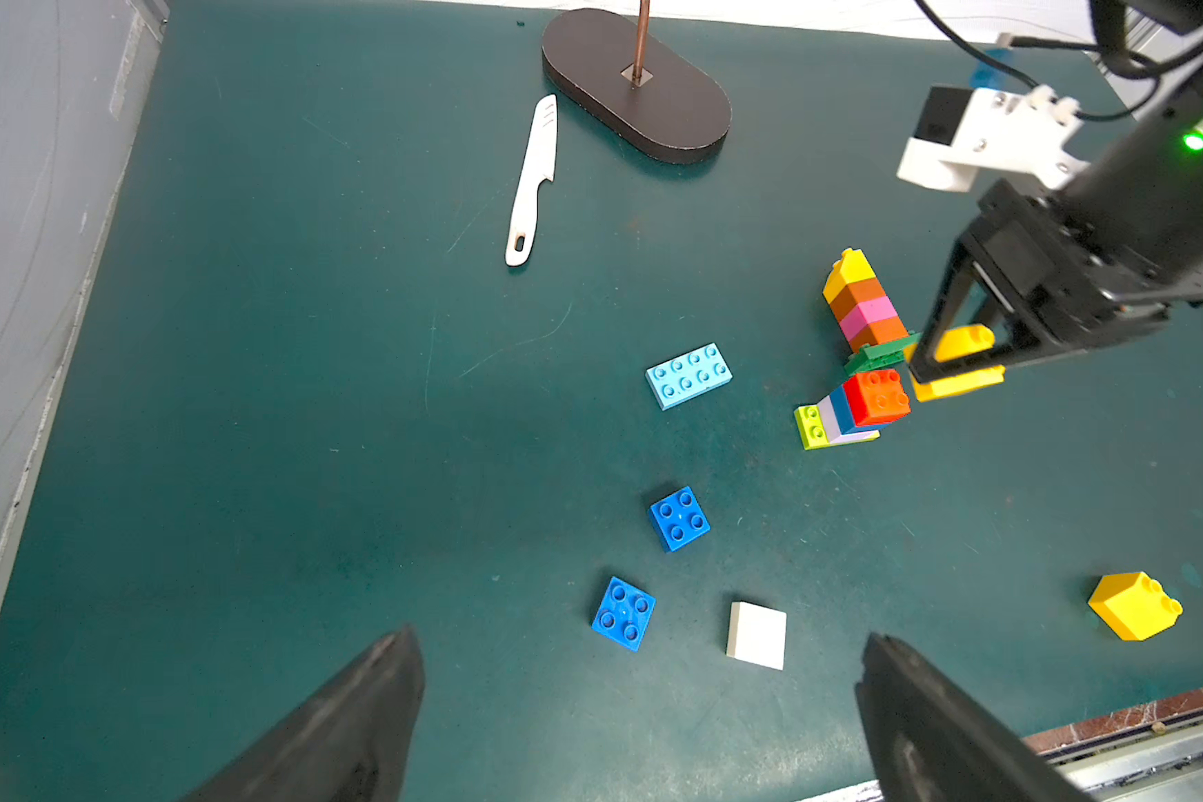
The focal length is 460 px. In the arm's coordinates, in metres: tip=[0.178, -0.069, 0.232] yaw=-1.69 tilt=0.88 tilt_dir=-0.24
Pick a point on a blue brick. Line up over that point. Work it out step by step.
Blue brick: at (624, 614)
Going straight down, the gripper lands at: (593, 631)
Error right in the image: about 0.019 m
Error up in the image: about 0.008 m
Image right, in the arm's axes = (cos(yaw), sin(yaw)) = (cos(-1.69), sin(-1.69)) = (-0.119, -0.993)
Image up, in the arm's axes = (-sin(yaw), cos(yaw)) = (0.993, -0.119)
Move = error right * image right + error up * image up = 0.019 * (-0.119, -0.993) + 0.008 * (0.993, -0.119) = (0.006, -0.020) m
Target = tip + move = (0.178, -0.069) + (0.006, -0.020) = (0.184, -0.089) m
Distance to move = sqrt(0.006^2 + (-0.020)^2) = 0.021 m
Lined up before the move (within 0.02 m)? 0.021 >= 0.02, so no
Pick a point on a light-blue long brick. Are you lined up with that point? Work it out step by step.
Light-blue long brick: at (688, 375)
Going straight down, the gripper lands at: (593, 631)
Error right in the image: about 0.069 m
Error up in the image: about 0.171 m
Image right, in the arm's axes = (cos(yaw), sin(yaw)) = (cos(-1.69), sin(-1.69)) = (-0.119, -0.993)
Image up, in the arm's axes = (-sin(yaw), cos(yaw)) = (0.993, -0.119)
Move = error right * image right + error up * image up = 0.069 * (-0.119, -0.993) + 0.171 * (0.993, -0.119) = (0.162, -0.089) m
Target = tip + move = (0.178, -0.069) + (0.162, -0.089) = (0.340, -0.158) m
Distance to move = sqrt(0.162^2 + (-0.089)^2) = 0.185 m
Lined up (within 0.02 m)? 0.185 >= 0.02, so no
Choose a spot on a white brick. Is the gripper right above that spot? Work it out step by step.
White brick: at (756, 634)
Going straight down, the gripper lands at: (593, 631)
Error right in the image: about 0.105 m
Error up in the image: about -0.003 m
Image right, in the arm's axes = (cos(yaw), sin(yaw)) = (cos(-1.69), sin(-1.69)) = (-0.119, -0.993)
Image up, in the arm's axes = (-sin(yaw), cos(yaw)) = (0.993, -0.119)
Move = error right * image right + error up * image up = 0.105 * (-0.119, -0.993) + (-0.003) * (0.993, -0.119) = (-0.015, -0.104) m
Target = tip + move = (0.178, -0.069) + (-0.015, -0.104) = (0.163, -0.173) m
Distance to move = sqrt((-0.015)^2 + (-0.104)^2) = 0.105 m
Lined up (within 0.02 m)? 0.105 >= 0.02, so no
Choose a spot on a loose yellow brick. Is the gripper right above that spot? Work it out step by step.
Loose yellow brick: at (1134, 607)
Going straight down, the gripper lands at: (593, 631)
Error right in the image: about 0.385 m
Error up in the image: about 0.011 m
Image right, in the arm's axes = (cos(yaw), sin(yaw)) = (cos(-1.69), sin(-1.69)) = (-0.119, -0.993)
Image up, in the arm's axes = (-sin(yaw), cos(yaw)) = (0.993, -0.119)
Move = error right * image right + error up * image up = 0.385 * (-0.119, -0.993) + 0.011 * (0.993, -0.119) = (-0.035, -0.384) m
Target = tip + move = (0.178, -0.069) + (-0.035, -0.384) = (0.143, -0.453) m
Distance to move = sqrt((-0.035)^2 + (-0.384)^2) = 0.386 m
Lined up (within 0.02 m)? 0.386 >= 0.02, so no
